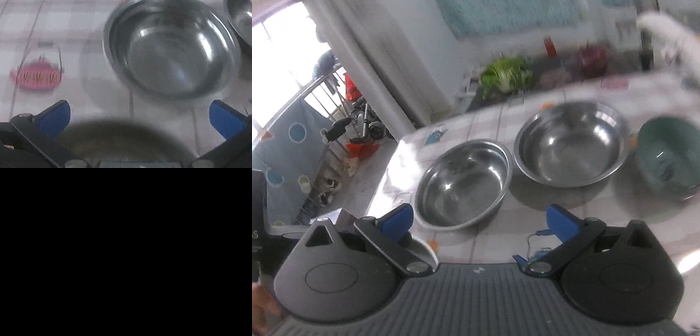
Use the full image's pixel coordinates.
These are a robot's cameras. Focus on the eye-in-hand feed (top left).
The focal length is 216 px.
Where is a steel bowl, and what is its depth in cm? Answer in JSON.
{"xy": [171, 46], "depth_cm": 29.7}
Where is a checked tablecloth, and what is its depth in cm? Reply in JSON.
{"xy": [86, 5], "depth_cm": 33.4}
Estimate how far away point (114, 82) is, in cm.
26.3
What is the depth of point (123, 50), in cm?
26.4
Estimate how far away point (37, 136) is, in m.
0.074
